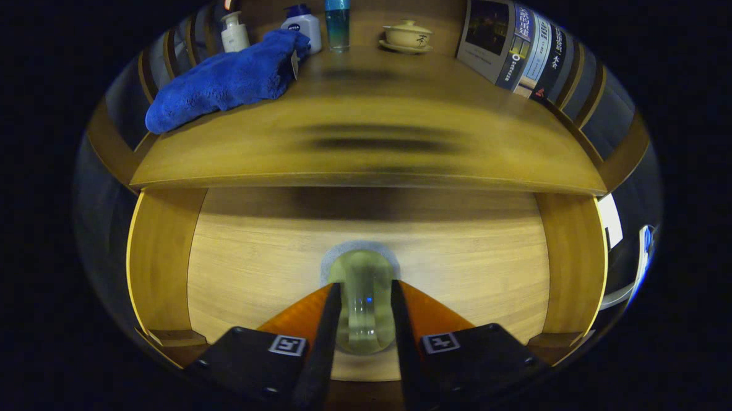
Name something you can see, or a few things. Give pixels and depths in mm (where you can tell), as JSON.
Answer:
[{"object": "drawer", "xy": [262, 254], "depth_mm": 193}, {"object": "lidded cup", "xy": [408, 35]}, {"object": "blue cloth", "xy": [228, 78]}, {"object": "countertop", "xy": [367, 143], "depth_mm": 110}, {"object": "blue-capped tumbler", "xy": [337, 23]}]

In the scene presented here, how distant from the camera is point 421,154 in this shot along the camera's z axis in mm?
107

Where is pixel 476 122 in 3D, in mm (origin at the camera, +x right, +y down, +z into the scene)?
(85, -74, 127)

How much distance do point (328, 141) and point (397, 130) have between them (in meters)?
0.043

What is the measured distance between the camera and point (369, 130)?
0.115 meters

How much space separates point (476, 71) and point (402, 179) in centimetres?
29.3

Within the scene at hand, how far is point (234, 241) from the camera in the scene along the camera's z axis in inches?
7.77

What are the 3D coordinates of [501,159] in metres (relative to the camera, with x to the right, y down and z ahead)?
(0.090, -0.036, 0.109)

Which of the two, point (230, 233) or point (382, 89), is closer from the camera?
point (382, 89)

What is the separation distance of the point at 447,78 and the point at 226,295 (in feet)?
1.233

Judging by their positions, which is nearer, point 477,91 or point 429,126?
point 429,126

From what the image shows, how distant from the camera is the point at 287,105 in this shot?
0.130 metres

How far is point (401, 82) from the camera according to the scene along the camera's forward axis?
15.4cm

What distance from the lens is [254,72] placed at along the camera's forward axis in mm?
97

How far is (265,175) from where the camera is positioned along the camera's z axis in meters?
0.100

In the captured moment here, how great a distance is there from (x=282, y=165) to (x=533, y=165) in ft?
0.563

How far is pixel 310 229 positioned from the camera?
207mm

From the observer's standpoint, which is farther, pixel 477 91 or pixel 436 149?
pixel 477 91
